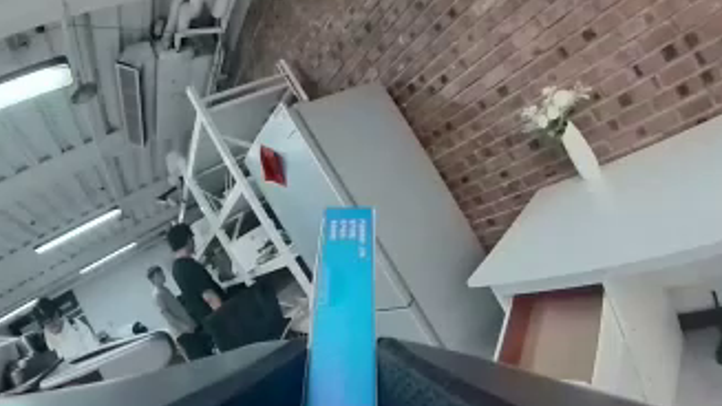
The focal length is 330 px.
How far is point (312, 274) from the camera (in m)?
1.59
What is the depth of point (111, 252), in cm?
428.3
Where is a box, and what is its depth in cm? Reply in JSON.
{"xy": [347, 327], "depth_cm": 10.6}
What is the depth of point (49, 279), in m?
3.77
